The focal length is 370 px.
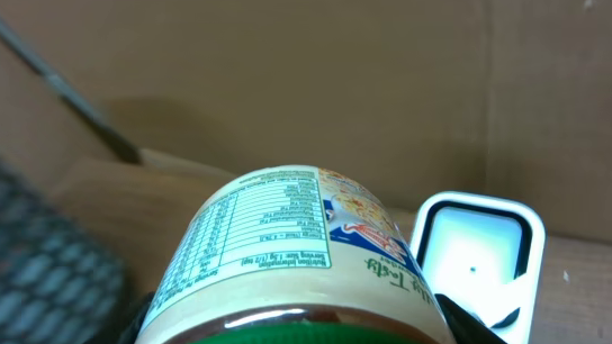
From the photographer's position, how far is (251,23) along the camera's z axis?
30.6 cm

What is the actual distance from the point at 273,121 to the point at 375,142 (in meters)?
0.12

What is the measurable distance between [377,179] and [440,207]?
0.373ft

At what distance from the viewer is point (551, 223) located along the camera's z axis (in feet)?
1.05

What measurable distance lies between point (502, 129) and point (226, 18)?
24.2 cm

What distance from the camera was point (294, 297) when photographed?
6.3 centimetres

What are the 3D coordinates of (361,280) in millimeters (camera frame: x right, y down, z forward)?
(10, 20, 68)

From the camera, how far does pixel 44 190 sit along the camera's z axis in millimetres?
706

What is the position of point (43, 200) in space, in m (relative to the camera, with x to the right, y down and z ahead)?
(-0.259, 0.028, 0.355)

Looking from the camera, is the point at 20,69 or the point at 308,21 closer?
the point at 308,21

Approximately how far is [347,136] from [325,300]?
30.6 cm

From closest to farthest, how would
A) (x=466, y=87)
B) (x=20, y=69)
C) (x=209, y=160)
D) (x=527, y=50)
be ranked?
1. (x=527, y=50)
2. (x=466, y=87)
3. (x=209, y=160)
4. (x=20, y=69)

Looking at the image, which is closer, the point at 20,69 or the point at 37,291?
the point at 37,291

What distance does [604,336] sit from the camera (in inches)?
10.66

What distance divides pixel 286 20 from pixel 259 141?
0.19 meters

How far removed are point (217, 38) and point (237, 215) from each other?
0.29 metres

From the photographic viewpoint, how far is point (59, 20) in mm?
461

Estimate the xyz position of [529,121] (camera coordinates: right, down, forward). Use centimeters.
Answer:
(15.6, -3.5, 25.4)

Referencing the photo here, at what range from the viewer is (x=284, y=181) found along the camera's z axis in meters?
0.10

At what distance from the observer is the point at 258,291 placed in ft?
0.21

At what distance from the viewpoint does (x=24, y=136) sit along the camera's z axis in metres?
0.66

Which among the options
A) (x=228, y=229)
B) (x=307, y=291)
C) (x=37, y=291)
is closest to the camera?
(x=307, y=291)

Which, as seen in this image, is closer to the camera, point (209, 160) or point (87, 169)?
point (209, 160)
